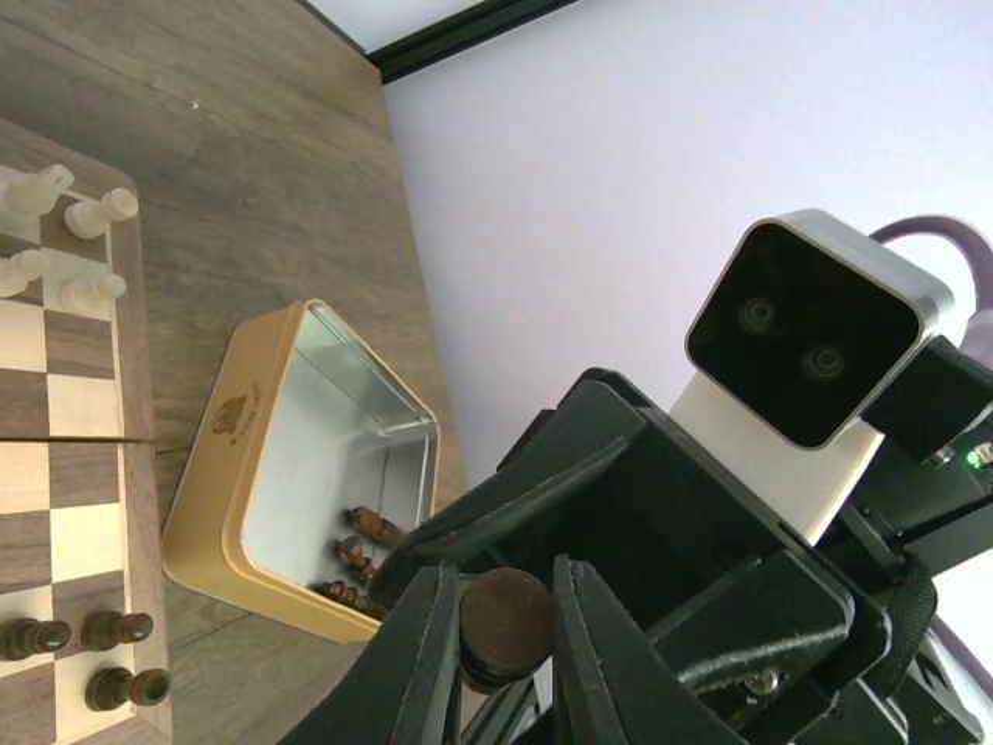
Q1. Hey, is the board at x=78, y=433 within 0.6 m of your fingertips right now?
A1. Yes

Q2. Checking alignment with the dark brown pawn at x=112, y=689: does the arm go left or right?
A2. Left

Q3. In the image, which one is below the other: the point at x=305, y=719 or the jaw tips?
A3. The point at x=305, y=719

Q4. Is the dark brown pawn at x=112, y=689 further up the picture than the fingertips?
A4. No

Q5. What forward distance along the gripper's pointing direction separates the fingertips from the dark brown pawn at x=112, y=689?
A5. About 100 mm

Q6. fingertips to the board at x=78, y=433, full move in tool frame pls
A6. Left 189 mm, down 63 mm and forward 160 mm

